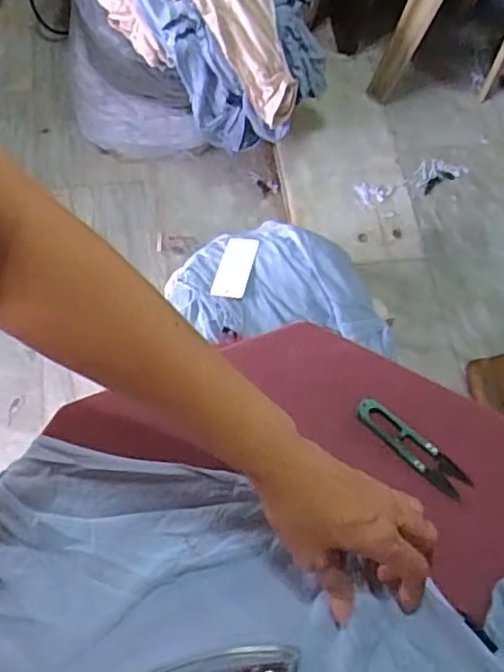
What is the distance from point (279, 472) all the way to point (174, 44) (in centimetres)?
102.2

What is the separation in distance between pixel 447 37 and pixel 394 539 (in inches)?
68.07

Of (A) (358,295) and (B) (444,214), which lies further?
(B) (444,214)

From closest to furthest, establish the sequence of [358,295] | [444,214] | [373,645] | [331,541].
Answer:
[331,541]
[373,645]
[358,295]
[444,214]

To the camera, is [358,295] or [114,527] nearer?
[114,527]

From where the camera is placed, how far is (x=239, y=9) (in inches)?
46.75

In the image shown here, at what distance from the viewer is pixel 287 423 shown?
16.08 inches

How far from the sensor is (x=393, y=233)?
4.997 feet

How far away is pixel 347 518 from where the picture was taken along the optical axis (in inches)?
16.48

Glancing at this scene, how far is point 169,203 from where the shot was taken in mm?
1556

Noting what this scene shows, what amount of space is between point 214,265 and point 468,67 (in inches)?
51.07

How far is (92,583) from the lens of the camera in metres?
0.47

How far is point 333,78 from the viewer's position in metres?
1.64

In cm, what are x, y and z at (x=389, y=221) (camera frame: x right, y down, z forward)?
(32.4, -27.2, 152.9)

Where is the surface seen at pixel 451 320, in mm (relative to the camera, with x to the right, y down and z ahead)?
(441, -37, 1455)

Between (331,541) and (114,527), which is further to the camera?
(114,527)

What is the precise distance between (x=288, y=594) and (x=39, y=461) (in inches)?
8.38

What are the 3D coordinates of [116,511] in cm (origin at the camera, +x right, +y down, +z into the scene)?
(-10.4, 13.4, 49.0)

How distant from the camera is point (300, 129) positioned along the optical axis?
1581 millimetres

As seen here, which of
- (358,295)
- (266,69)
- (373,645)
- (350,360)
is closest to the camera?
(373,645)

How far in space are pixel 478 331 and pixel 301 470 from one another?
3.716 ft

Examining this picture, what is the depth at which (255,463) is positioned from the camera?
0.39m

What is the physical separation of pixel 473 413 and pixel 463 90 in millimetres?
1431
